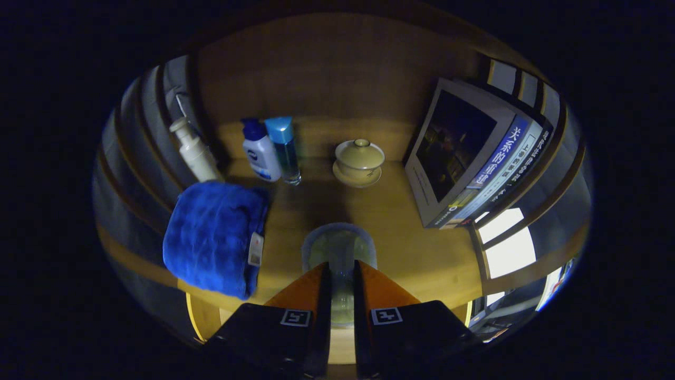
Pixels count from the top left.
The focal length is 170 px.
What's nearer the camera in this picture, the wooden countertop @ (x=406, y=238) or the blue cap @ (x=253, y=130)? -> The blue cap.
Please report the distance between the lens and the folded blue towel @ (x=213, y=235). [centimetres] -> About 18 cm.
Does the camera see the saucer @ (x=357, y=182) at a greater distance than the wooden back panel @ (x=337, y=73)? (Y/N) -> Y.
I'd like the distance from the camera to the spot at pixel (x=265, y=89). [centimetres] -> About 22 cm.
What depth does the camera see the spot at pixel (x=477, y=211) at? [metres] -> About 0.22 m.
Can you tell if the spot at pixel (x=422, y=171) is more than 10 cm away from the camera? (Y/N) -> Y.
